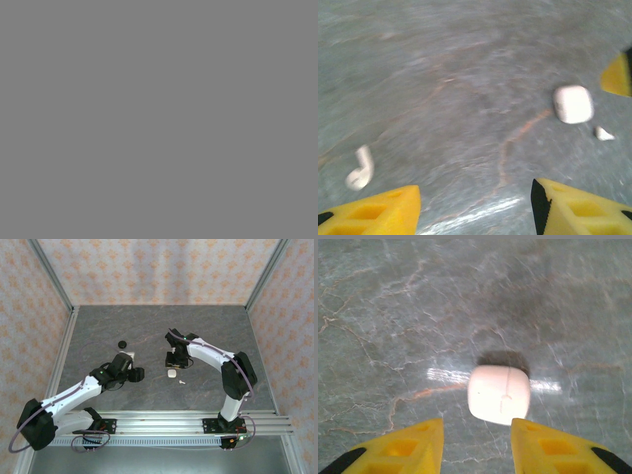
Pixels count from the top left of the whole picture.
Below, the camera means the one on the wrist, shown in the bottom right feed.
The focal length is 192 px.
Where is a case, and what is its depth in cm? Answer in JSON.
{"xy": [498, 395], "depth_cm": 13.0}
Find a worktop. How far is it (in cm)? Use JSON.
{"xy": [377, 312], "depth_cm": 15.3}
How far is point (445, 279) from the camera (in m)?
0.131
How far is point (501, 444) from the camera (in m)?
0.175
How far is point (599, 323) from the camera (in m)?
0.119
